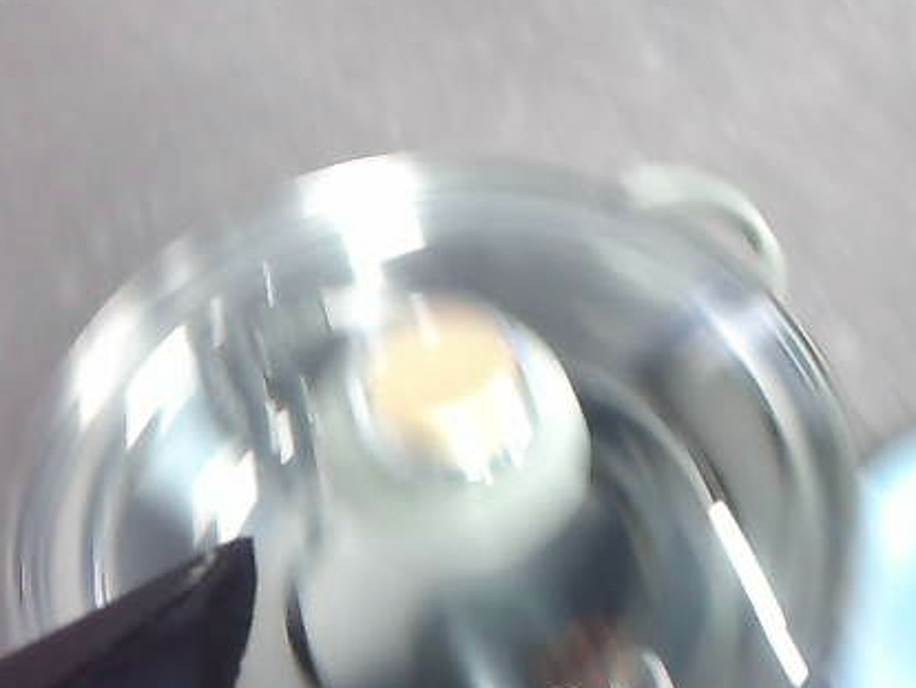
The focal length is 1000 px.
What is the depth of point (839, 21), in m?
0.608
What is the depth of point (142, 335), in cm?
31.5
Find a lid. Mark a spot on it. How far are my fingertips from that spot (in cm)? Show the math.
Where the fingertips would meet: pixel (597, 565), depth ≈ 13.3 cm
Lid: pixel (516, 425), depth ≈ 25.0 cm
Forward = object depth - fingertip depth = 25.0 - 13.3 = 11.7 cm
Right of the fingertips ≈ -2.0 cm
Down from the fingertips ≈ -1.1 cm
Distance = √(forward² + right² + down²) = √(11.7² + (-2.0)² + (-1.1)²) = 11.9 cm
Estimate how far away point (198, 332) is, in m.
0.321
